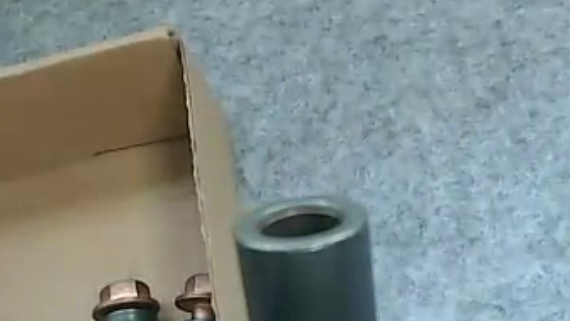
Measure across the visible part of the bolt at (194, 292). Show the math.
Physical size ≈ 1.4 cm
Edges: (194, 274), (194, 318)
Apparent size = 318 - 274 = 44 px
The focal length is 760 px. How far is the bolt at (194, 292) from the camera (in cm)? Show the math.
Distance from the camera = focal length × physical size / apparent size = 760 × 1.4 / 44 = 24.2 cm
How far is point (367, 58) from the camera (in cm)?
28.1
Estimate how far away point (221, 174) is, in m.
0.242
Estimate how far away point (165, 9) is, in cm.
30.5
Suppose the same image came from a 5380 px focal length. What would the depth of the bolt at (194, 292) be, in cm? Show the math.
Distance from the camera = focal length × physical size / apparent size = 5380 × 1.4 / 44 = 171.2 cm
